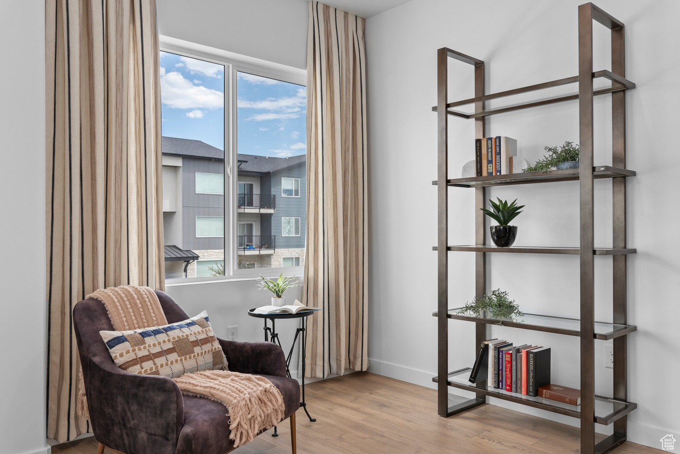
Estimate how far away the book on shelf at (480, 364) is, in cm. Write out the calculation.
Endpoints: (488, 340), (474, 383)
Real size ≈ 26.5 cm
Apparent size = √((488 − 474)² + (383 − 340)²) = 45 px
Focal length ≈ 490 px
Distance from the camera = focal length × real size / apparent size = 490 × 26.5 / 45 = 288.6 cm
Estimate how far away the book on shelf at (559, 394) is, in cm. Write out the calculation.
Endpoints: (537, 388), (580, 398)
Real size ≈ 23.2 cm
Apparent size = √((580 − 537)² + (398 − 388)²) = 44 px
Distance from the camera = focal length × real size / apparent size = 490 × 23.2 / 44 = 258.4 cm
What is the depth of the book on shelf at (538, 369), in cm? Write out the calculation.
Endpoints: (537, 348), (537, 396)
Real size ≈ 26.1 cm
Apparent size = 396 − 348 = 48 px
Distance from the camera = focal length × real size / apparent size = 490 × 26.1 / 48 = 266.4 cm
